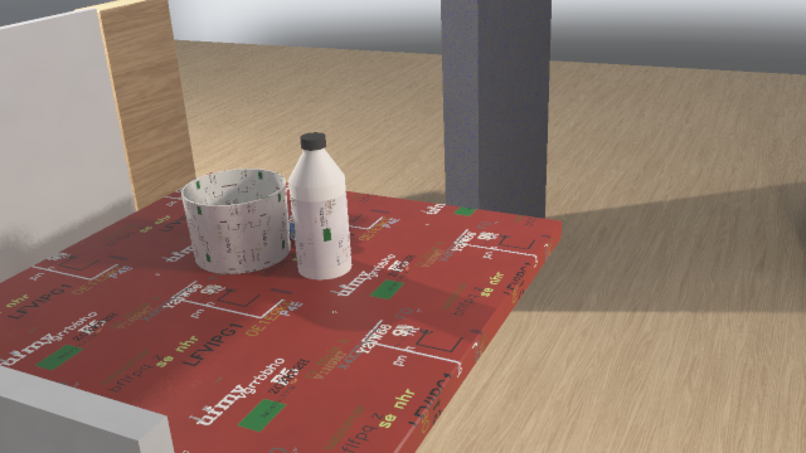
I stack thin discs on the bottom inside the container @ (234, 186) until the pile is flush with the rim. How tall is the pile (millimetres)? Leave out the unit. 92
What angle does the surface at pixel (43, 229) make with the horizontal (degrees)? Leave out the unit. 90
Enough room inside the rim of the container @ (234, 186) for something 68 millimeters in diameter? Yes.
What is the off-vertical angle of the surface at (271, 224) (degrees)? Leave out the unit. 2
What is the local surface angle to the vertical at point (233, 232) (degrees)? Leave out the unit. 2
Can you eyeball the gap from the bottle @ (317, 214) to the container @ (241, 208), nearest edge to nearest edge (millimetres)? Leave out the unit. 26
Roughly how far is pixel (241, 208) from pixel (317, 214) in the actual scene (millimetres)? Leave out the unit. 99
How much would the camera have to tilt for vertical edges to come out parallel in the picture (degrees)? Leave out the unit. 24
